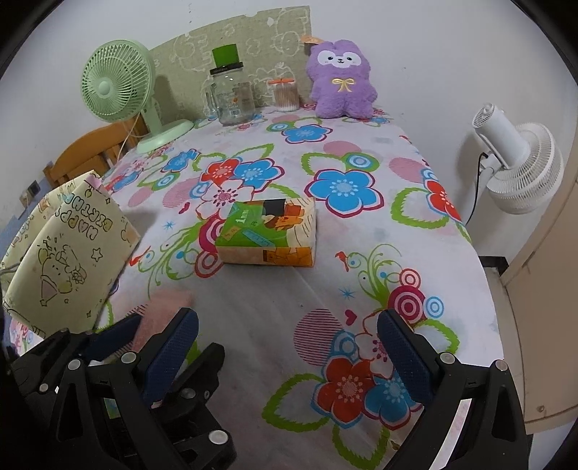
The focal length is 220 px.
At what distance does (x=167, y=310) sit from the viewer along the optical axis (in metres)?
0.14

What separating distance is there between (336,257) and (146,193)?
0.29 m

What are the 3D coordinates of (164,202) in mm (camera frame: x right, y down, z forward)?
(-159, -59, 252)

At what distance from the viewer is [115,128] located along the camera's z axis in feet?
1.68

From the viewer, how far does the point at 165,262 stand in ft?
0.60

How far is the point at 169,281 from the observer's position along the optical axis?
169mm

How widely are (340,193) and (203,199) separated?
152 millimetres

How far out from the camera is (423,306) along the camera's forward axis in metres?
0.13

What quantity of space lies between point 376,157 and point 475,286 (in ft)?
0.66

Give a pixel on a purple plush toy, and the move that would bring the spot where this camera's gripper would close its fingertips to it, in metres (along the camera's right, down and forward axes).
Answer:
[341,83], offset (0.103, -0.351, 0.203)

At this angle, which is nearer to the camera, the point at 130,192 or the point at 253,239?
the point at 253,239

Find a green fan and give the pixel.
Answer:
(115, 83)

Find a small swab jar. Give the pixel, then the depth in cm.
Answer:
(285,94), 40.9 cm

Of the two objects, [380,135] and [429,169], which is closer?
[429,169]

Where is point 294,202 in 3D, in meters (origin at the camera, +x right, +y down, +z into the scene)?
(0.006, -0.036, 0.174)

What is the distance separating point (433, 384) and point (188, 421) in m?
0.09

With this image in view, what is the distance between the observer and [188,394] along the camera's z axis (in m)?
0.08

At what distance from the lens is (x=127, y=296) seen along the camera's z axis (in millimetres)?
163

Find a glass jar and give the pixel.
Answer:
(231,97)

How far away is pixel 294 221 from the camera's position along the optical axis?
0.522 feet

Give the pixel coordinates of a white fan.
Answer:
(520, 166)

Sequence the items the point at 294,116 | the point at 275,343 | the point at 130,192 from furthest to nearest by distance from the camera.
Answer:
the point at 294,116
the point at 130,192
the point at 275,343
